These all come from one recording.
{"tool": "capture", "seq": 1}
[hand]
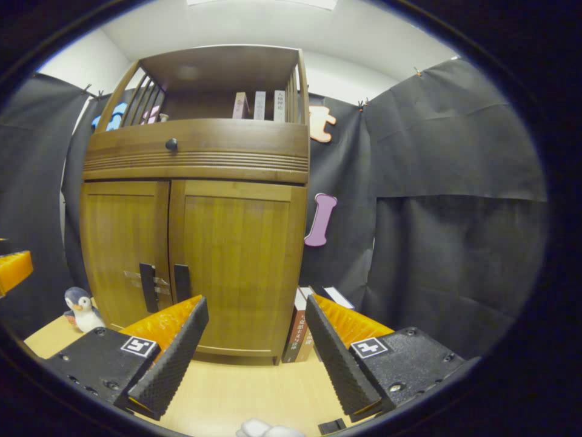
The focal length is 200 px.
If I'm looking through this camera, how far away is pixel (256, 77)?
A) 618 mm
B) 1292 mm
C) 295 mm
A
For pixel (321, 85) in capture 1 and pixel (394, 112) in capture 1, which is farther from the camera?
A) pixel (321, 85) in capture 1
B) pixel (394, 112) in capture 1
A
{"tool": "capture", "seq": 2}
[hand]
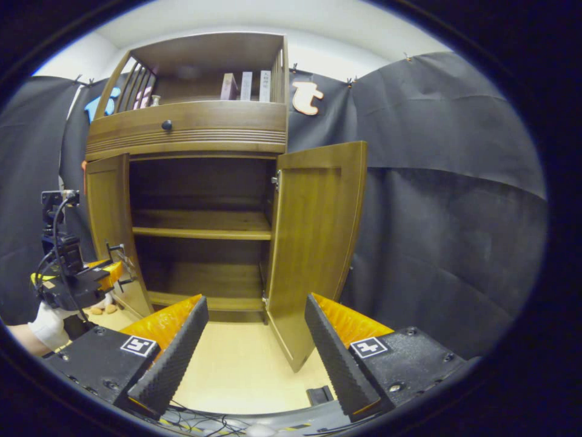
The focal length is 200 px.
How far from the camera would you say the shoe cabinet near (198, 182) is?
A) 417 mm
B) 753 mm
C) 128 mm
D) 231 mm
B
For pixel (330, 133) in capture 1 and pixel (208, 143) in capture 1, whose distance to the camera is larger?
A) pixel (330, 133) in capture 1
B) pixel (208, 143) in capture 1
A
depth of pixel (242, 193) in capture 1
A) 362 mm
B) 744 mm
A
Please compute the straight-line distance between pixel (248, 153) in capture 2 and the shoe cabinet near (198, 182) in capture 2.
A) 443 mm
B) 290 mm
A
